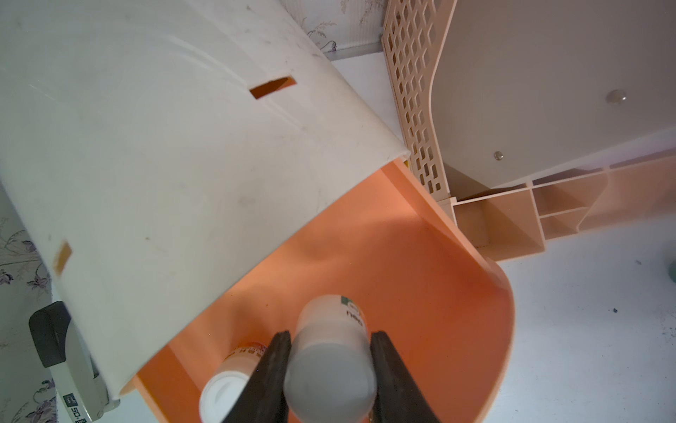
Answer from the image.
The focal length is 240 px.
Lining my fingers up with the pulled-out peach drawer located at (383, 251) takes a sideways move of 1.3 inches to the right.
Lining my fingers up with the white can located at (224, 388) takes a sideways move of 2.2 inches to the left.
Only counting the approach direction, the pulled-out peach drawer is forward of the fingertip plane by 2.6 inches.
In the wrist camera image, pointing straight at the white can located at (224, 388) requires the gripper to move down.
The forward distance from the fingertips along the gripper's axis to the white can located at (224, 388) is 0.3 inches.
